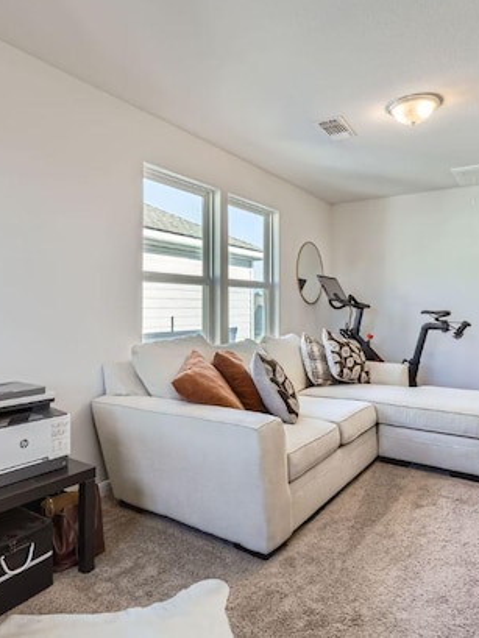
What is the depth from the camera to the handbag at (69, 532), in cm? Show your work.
Edge pixels: (60, 492), (76, 564)
True size across the view ≈ 31.6 cm
Size in pixels = √((76 - 60)² + (564 - 492)²) = 74 px
Focal length ≈ 460 px
Distance from the camera = focal length · true size / size in pixels = 460 · 31.6 / 74 = 196.4 cm
